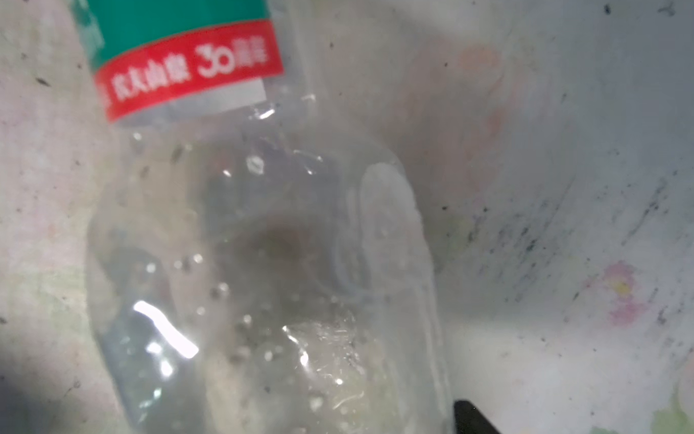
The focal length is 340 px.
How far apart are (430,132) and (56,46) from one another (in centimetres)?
10.8

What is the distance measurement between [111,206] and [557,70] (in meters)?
0.143

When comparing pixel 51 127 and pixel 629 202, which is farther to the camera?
pixel 629 202

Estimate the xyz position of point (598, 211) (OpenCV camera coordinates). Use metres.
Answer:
(0.089, -0.002, 0.130)

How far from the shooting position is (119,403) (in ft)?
0.369

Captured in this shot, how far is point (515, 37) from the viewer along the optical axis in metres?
0.110

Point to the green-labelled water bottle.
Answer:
(266, 301)

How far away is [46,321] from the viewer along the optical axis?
0.102 m

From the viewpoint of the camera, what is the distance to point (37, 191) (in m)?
0.094

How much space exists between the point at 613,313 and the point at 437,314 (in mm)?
73

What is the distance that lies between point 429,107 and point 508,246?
55mm

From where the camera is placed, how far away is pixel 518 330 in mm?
136

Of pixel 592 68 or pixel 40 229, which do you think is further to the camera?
pixel 592 68

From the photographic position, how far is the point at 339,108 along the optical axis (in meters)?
0.105

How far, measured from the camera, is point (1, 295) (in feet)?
0.323

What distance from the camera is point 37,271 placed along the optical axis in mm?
99

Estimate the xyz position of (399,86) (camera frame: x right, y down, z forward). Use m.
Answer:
(0.016, -0.037, 0.107)
